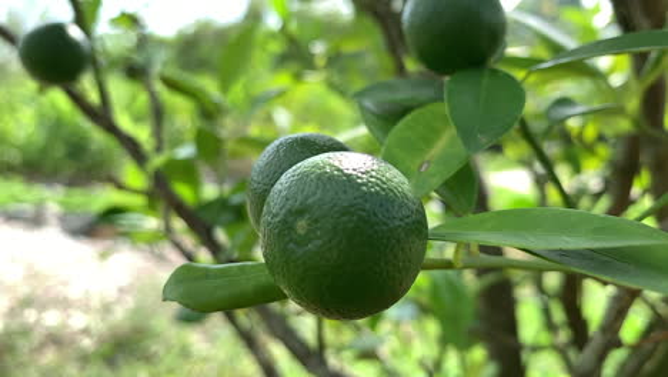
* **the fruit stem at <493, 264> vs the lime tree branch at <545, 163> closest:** the fruit stem
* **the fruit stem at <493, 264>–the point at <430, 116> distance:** 0.056 metres
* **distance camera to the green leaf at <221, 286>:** 0.282 metres
